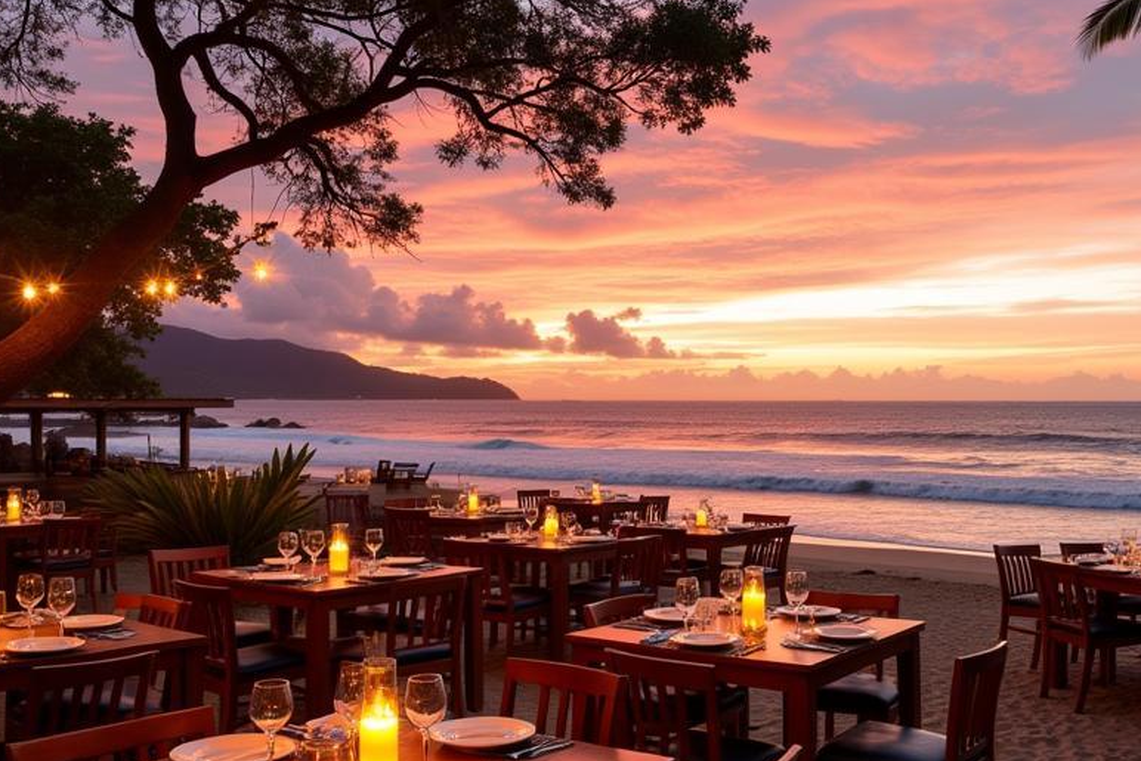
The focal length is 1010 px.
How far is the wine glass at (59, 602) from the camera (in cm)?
421.5
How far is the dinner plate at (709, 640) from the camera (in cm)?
397.5
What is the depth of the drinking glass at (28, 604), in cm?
404.3
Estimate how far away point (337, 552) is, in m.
5.797
